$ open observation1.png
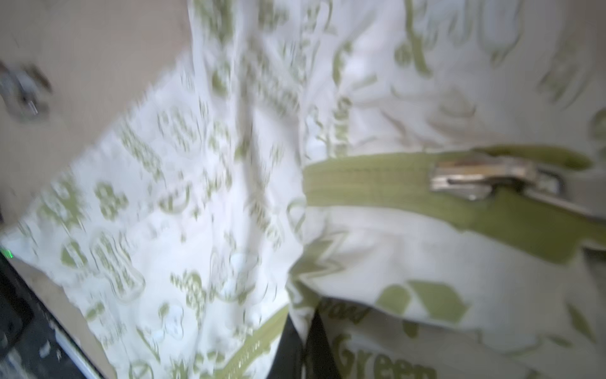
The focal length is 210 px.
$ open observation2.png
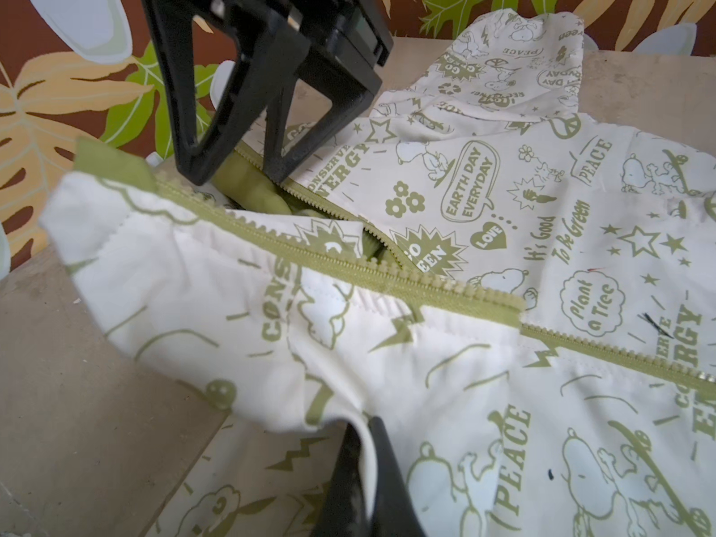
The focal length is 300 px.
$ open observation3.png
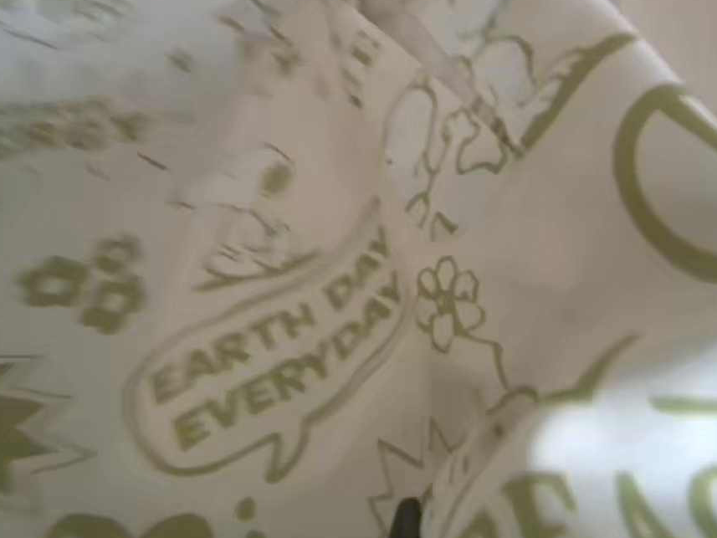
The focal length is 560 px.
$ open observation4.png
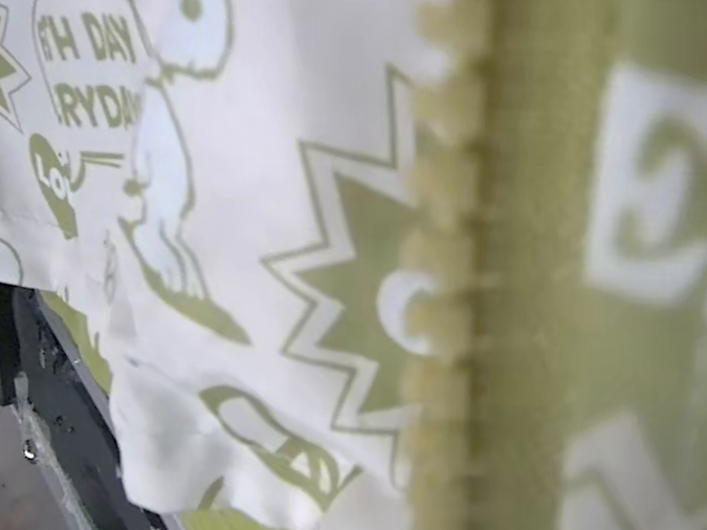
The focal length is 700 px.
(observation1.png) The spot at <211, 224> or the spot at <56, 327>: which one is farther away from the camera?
The spot at <56, 327>.
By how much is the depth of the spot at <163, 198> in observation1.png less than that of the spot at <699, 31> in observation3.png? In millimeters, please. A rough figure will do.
177 mm.
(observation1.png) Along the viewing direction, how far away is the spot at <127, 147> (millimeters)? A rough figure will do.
About 219 mm.
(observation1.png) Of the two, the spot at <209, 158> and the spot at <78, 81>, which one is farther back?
The spot at <78, 81>.
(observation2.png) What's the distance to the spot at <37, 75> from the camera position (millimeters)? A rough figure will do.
About 294 mm.
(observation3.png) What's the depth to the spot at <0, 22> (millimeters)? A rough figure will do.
About 212 mm.
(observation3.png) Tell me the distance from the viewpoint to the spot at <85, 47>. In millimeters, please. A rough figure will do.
About 223 mm.
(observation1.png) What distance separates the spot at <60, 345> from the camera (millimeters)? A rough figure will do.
About 227 mm.
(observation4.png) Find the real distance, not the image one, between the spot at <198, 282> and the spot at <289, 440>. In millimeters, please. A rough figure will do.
About 25 mm.
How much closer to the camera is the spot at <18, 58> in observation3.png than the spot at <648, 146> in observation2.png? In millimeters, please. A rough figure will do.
43 mm.
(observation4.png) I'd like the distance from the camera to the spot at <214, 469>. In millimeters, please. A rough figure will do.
About 128 mm.
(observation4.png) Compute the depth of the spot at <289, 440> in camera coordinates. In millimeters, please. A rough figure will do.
About 108 mm.
